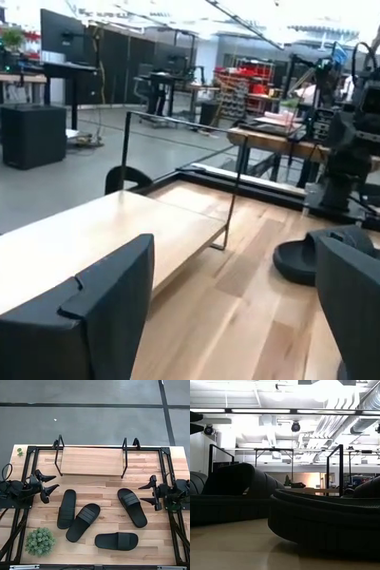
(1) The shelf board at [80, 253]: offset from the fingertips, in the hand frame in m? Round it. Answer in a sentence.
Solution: Reaching the shelf board at [80, 253] means the fingers travel 0.16 m left, 0.15 m down and 0.26 m forward.
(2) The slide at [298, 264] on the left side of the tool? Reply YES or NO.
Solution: NO.
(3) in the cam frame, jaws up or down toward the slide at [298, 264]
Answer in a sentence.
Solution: In my own camera frame, to point at the slide at [298, 264] I have to go down.
